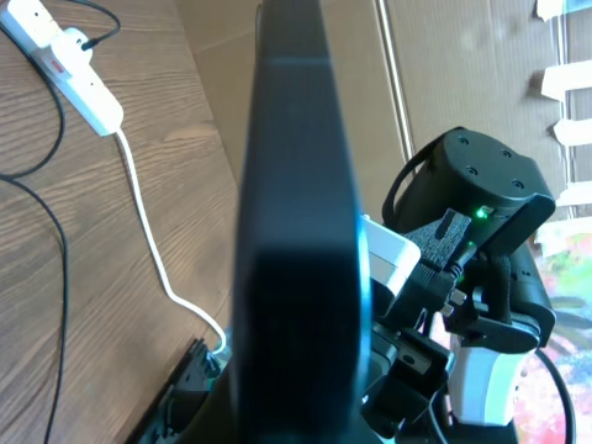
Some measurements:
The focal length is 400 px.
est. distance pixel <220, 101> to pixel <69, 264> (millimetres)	612
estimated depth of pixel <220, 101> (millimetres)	994
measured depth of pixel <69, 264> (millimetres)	510
